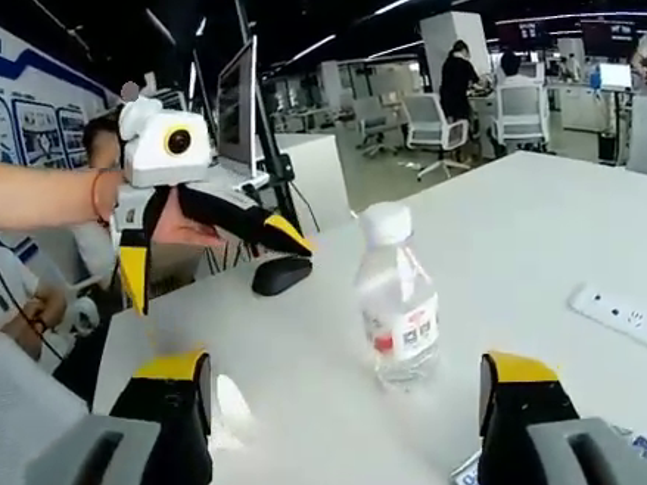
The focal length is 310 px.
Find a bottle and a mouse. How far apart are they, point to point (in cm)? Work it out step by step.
Bottle: at (395, 289), depth ≈ 19.8 cm
Mouse: at (277, 274), depth ≈ 45.0 cm
Difference in the image plane ≈ 13.4 cm
Depth difference = 45.0 - 19.8 = 25.2 cm
Total distance = √(difference in the image plane² + depth difference²) = √(13.4² + 25.2²) = 28.5 cm
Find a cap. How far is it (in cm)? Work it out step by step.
Position in the image: (385, 220)
Opposite edges: (361, 224), (411, 224)
Apparent size = 411 - 361 = 50 px
Actual size ≈ 3.2 cm
Distance from the camera = focal length × actual size / apparent size = 310 × 3.2 / 50 = 19.8 cm
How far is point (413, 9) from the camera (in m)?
4.909
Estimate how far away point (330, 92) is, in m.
5.272
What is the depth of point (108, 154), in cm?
121.5
